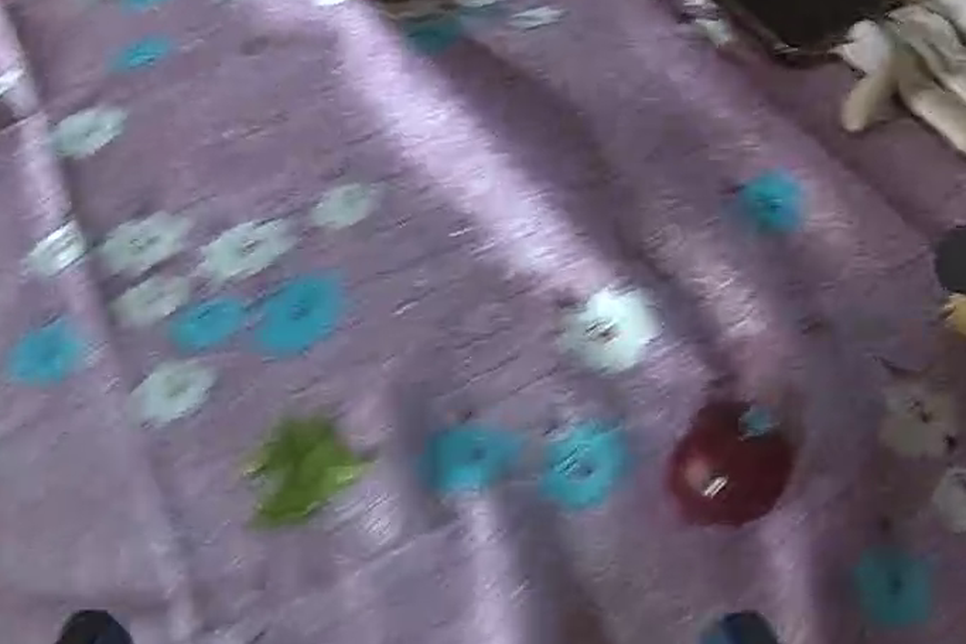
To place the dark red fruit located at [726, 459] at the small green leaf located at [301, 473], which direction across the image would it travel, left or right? Left.
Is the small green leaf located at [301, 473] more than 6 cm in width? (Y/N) N.
